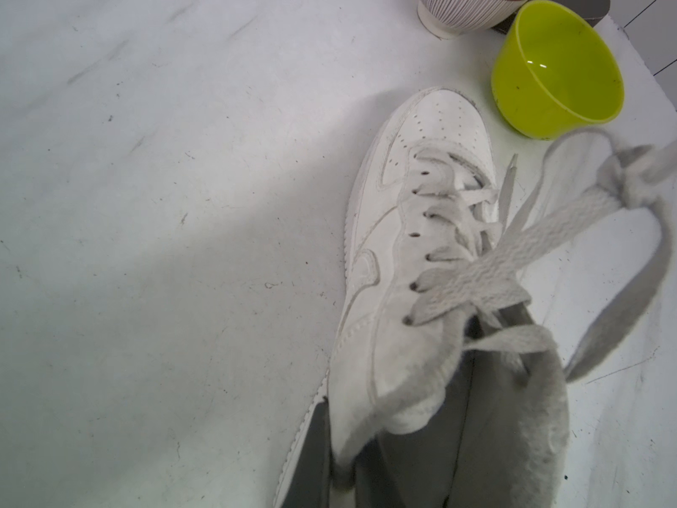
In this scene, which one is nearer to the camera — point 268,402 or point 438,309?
point 438,309

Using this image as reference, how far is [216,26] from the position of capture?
0.20m

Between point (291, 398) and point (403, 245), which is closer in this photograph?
point (403, 245)

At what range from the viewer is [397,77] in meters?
0.24

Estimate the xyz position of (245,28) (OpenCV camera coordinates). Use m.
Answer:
(-0.067, -0.153, 0.205)

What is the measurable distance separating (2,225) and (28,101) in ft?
0.22

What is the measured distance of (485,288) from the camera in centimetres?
7.7

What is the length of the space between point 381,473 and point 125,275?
0.498 ft

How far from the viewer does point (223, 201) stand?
0.17 m

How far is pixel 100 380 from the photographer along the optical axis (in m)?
0.13

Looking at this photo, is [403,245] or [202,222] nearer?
[403,245]

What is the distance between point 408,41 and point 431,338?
10.54 inches

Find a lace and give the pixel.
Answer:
(568, 210)

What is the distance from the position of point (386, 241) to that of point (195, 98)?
160mm

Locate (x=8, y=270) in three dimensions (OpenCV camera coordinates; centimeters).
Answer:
(-15.8, 0.7, 13.4)

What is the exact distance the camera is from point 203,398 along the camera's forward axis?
0.14 m

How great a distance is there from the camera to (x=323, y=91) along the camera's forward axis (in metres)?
0.21

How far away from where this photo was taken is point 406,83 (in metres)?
0.24
